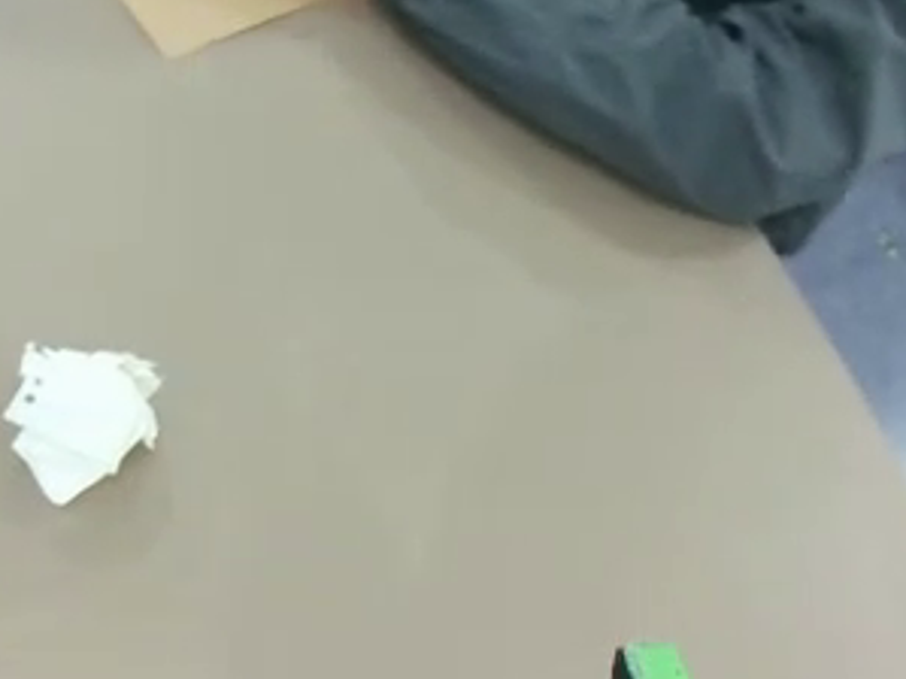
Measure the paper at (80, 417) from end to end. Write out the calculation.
Actual size ≈ 6.4 cm
Edge pixels: (74, 499), (86, 351)
Size in the image = √((86 − 74)² + (499 − 351)²) = 148 px
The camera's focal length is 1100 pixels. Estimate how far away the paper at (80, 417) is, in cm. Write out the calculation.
Distance from the camera = focal length × actual size ÷ size in the image = 1100 × 6.4 ÷ 148 = 47.6 cm
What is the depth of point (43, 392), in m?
0.45
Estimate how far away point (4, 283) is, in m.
0.51
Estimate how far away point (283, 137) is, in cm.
56.4
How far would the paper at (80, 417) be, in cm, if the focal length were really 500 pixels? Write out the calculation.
Distance from the camera = focal length × actual size ÷ size in the image = 500 × 6.4 ÷ 148 = 21.6 cm
